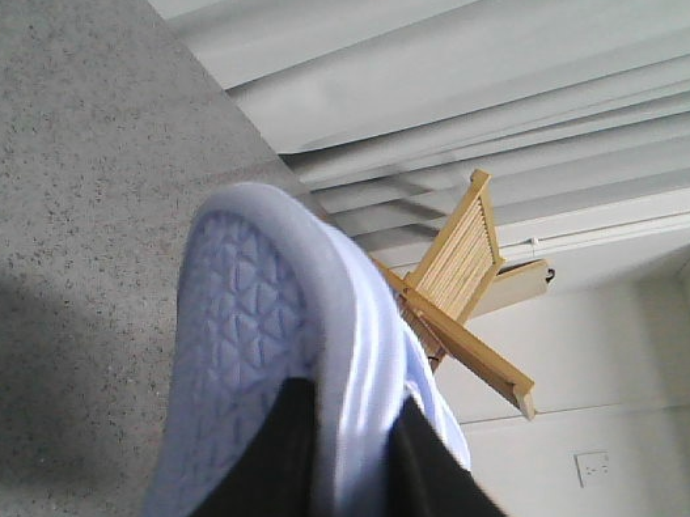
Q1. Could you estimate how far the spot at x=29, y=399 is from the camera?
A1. roughly 359 millimetres

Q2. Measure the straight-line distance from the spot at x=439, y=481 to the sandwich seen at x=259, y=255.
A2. no sandwich visible

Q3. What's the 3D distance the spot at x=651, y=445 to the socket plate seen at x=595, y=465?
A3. roughly 148 millimetres

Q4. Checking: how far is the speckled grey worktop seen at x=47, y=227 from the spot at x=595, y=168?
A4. roughly 892 millimetres

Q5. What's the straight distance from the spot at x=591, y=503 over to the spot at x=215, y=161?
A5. roughly 1460 millimetres

